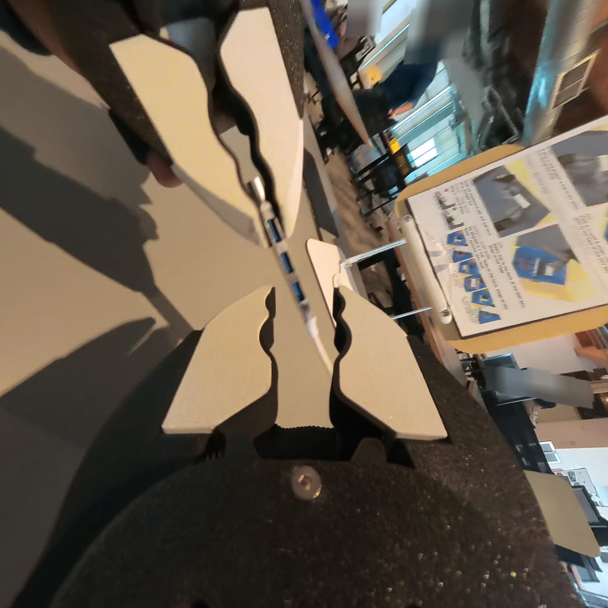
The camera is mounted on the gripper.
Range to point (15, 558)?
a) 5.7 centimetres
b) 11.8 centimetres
b) 11.8 centimetres
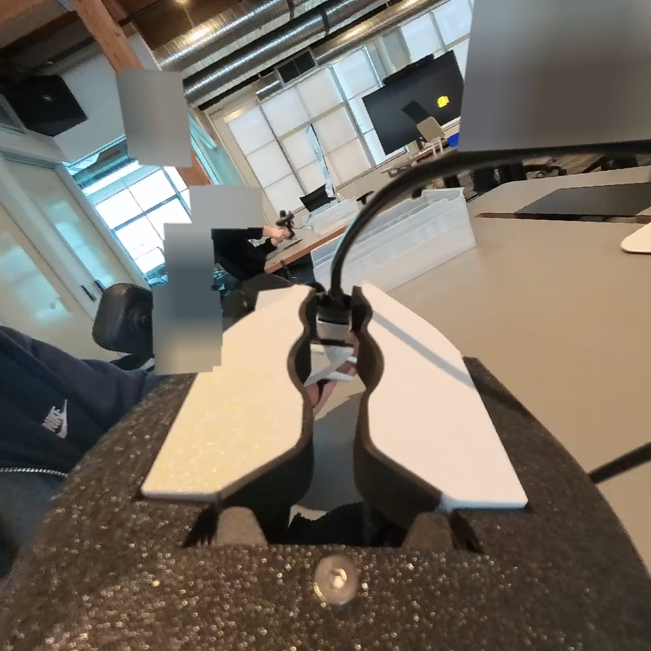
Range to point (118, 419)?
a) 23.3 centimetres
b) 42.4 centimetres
b) 42.4 centimetres
